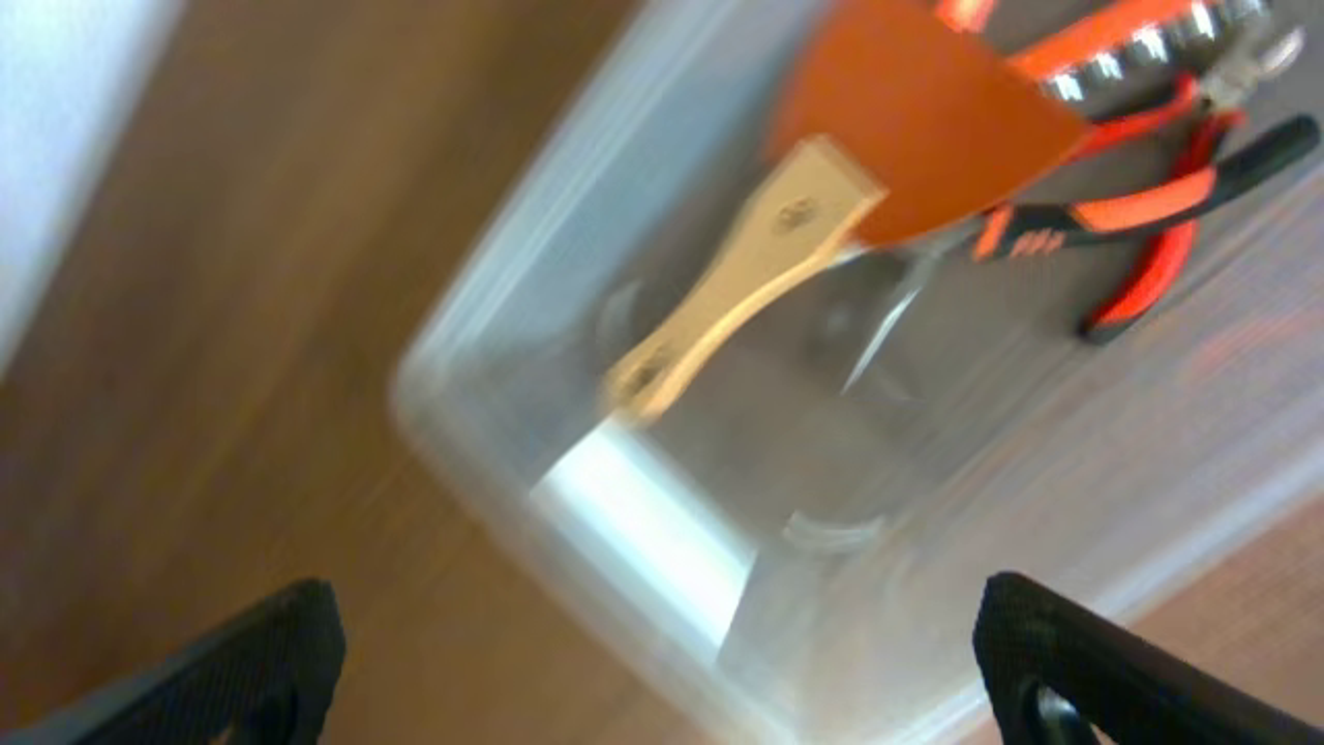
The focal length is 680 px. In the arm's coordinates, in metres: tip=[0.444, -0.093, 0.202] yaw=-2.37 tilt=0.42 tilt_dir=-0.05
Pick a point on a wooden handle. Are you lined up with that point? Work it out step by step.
Wooden handle: at (816, 197)
Going straight down, the gripper lands at: (799, 386)
Gap right in the picture: about 0.006 m
Gap up in the picture: about 0.074 m
Picture right, in the arm's axes = (cos(yaw), sin(yaw)) = (cos(-2.37), sin(-2.37)) = (-0.717, -0.697)
Picture up, in the arm's axes = (-sin(yaw), cos(yaw)) = (0.697, -0.717)
Move = gap right * picture right + gap up * picture up = 0.006 * (-0.717, -0.697) + 0.074 * (0.697, -0.717) = (0.047, -0.057) m
Goal = tip + move = (0.444, -0.093) + (0.047, -0.057) = (0.491, -0.150) m
Length of the move = sqrt(0.047^2 + (-0.057)^2) = 0.074 m
Lined up (within 0.02 m)? 0.074 >= 0.02, so no
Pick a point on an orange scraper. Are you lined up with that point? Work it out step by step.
Orange scraper: at (917, 131)
Going straight down, the gripper lands at: (799, 386)
Gap right in the picture: about 0.039 m
Gap up in the picture: about 0.096 m
Picture right, in the arm's axes = (cos(yaw), sin(yaw)) = (cos(-2.37), sin(-2.37)) = (-0.717, -0.697)
Picture up, in the arm's axes = (-sin(yaw), cos(yaw)) = (0.697, -0.717)
Move = gap right * picture right + gap up * picture up = 0.039 * (-0.717, -0.697) + 0.096 * (0.697, -0.717) = (0.039, -0.096) m
Goal = tip + move = (0.444, -0.093) + (0.039, -0.096) = (0.483, -0.189) m
Length of the move = sqrt(0.039^2 + (-0.096)^2) = 0.104 m
Lined up (within 0.02 m)? 0.104 >= 0.02, so no
